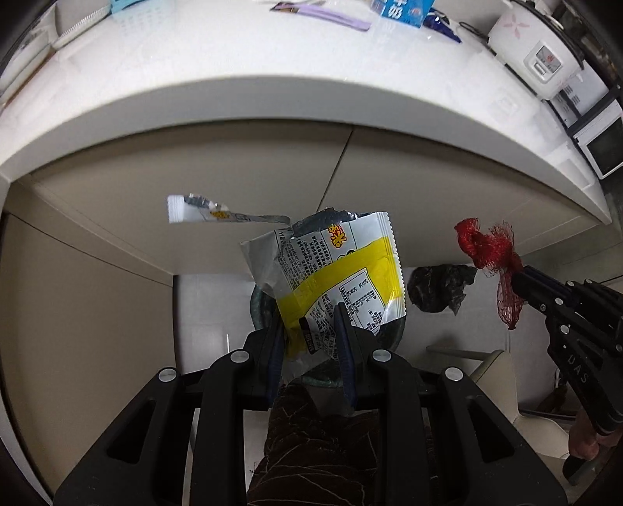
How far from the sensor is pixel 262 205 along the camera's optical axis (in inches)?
12.54

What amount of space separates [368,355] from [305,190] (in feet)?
0.790

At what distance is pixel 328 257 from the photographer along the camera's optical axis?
0.132m

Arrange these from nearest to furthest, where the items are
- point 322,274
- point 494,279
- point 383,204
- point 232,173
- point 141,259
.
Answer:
1. point 322,274
2. point 232,173
3. point 383,204
4. point 141,259
5. point 494,279

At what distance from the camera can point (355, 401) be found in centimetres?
6.4

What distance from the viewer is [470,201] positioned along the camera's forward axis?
318 millimetres

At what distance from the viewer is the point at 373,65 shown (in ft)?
0.417

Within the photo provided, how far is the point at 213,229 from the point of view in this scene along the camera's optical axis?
15.36 inches

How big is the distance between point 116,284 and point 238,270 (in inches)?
15.40

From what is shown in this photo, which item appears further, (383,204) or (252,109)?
(383,204)

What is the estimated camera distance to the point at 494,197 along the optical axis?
0.298 metres

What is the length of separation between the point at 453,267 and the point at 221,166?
38.41 inches

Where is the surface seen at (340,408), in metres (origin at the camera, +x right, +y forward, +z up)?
(0.121, 0.784, -0.590)

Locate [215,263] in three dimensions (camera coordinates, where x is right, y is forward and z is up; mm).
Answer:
(-260, 631, -22)

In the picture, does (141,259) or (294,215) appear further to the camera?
(141,259)

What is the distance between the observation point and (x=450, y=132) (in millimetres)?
152

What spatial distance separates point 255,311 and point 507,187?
0.450 meters
